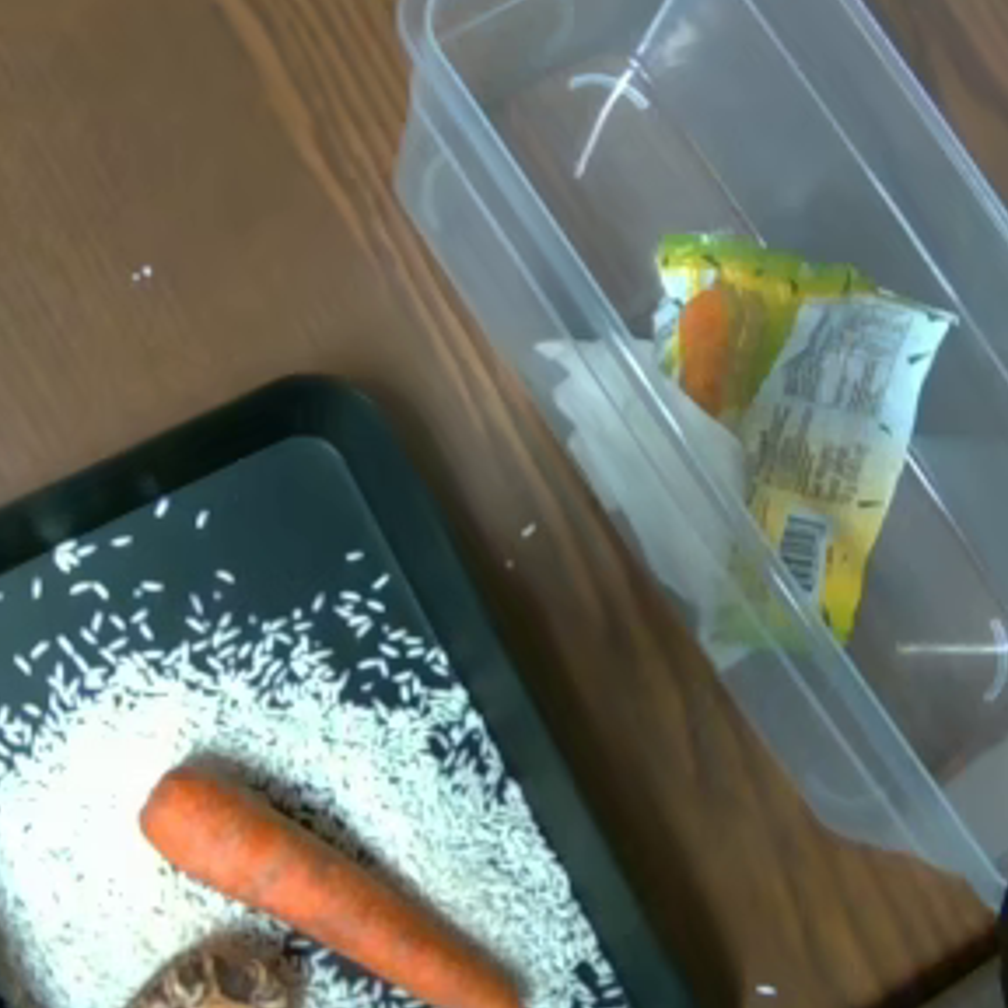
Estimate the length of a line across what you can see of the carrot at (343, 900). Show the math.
Real size ≈ 12.9 cm
Opposite edges: (153, 798), (516, 994)
Size in pixels = √((516 - 153)² + (994 - 798)²) = 413 px
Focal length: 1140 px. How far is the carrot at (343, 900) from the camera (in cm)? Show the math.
Distance = focal length · real size / size in pixels = 1140 · 12.9 / 413 = 35.6 cm
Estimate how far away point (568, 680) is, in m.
0.394
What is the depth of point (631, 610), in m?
0.403
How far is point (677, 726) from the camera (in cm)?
40.0
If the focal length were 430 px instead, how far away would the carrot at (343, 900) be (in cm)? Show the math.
Distance = focal length · real size / size in pixels = 430 · 12.9 / 413 = 13.4 cm
